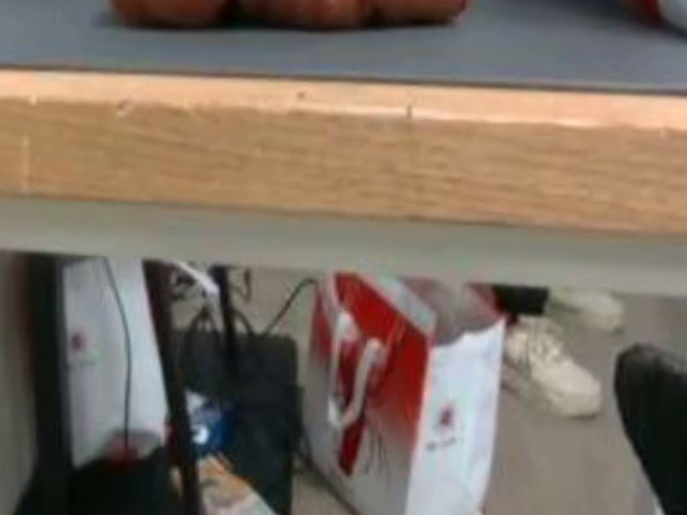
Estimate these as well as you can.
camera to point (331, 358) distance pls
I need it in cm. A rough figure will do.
151
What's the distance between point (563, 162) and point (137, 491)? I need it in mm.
1196
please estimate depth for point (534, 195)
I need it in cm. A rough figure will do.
22
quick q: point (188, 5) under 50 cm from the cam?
yes
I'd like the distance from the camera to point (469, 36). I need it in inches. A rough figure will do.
12
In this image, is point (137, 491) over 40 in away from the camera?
yes
